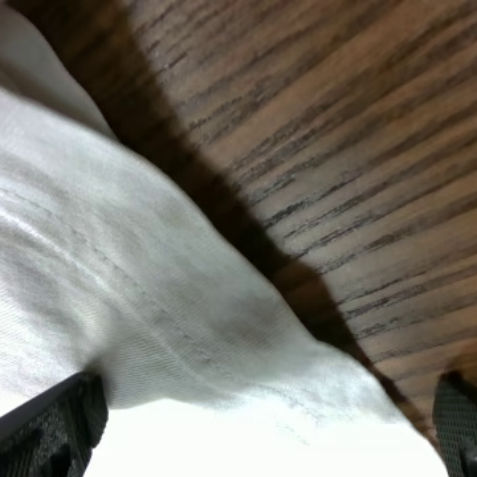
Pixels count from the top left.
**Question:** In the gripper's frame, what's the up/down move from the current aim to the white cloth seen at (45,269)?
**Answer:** 34 mm up.

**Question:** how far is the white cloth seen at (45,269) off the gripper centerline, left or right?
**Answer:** 40 mm to the left.

